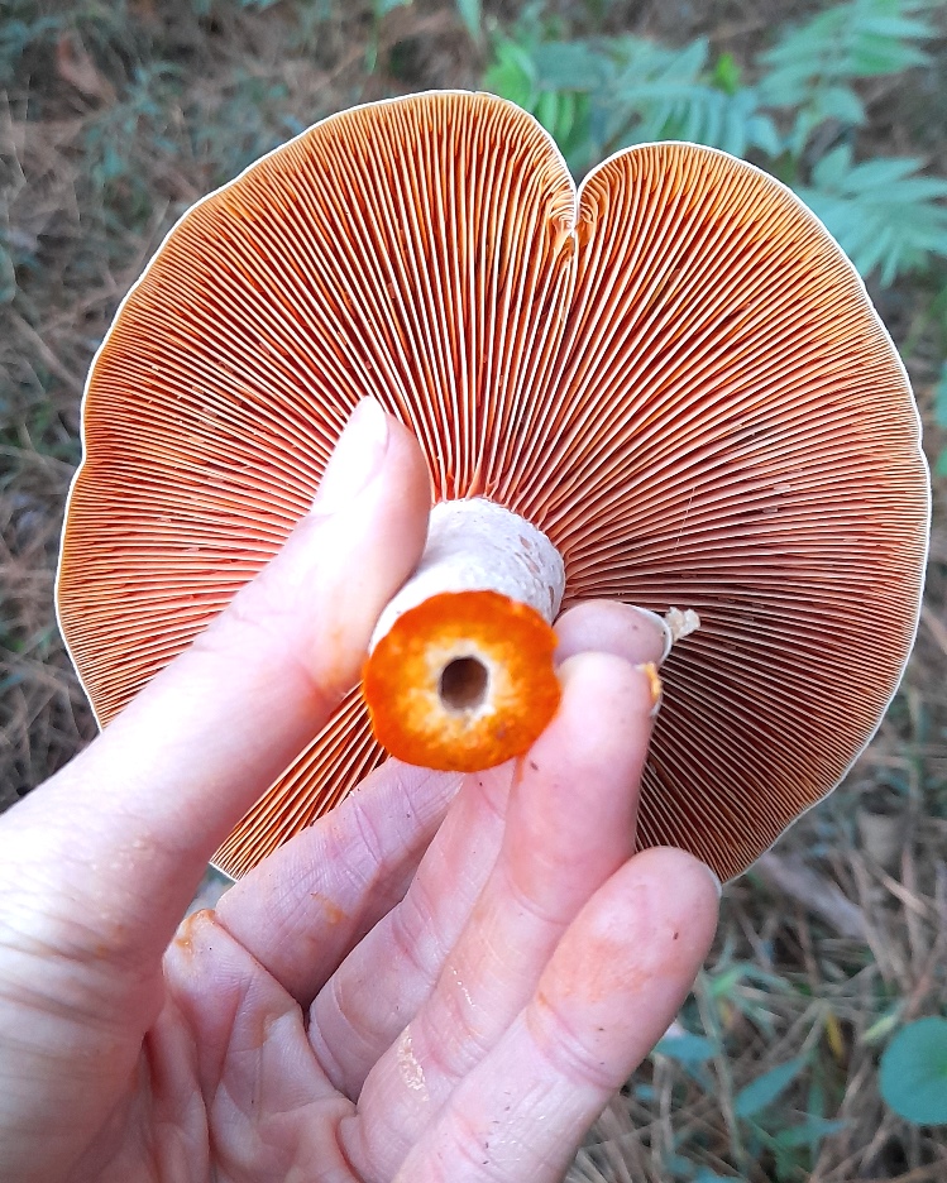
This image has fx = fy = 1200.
Prompt: Ranking the surface at (787, 611) and the mushroom stem by distance from the camera, which comes out farther?
Response: the surface at (787, 611)

Prompt: Hey, which is nearer the camera, the white stem base or the surface at (701, 124)?
Response: the white stem base

Prompt: What is the depth value of the mushroom?
Response: 18.7 centimetres

Prompt: Please tell me the depth of the surface at (532, 149) as seen from the camera.
Response: 16.9 centimetres

